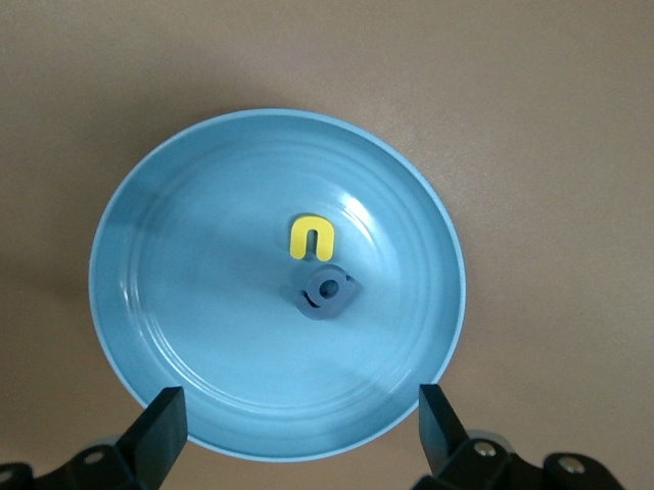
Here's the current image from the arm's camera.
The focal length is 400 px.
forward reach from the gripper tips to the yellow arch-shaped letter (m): 0.055
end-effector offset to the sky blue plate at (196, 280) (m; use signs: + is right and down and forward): -0.063, -0.034, 0.062
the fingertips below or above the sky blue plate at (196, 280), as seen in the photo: below
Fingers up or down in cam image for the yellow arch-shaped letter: up
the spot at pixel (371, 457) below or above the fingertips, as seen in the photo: below
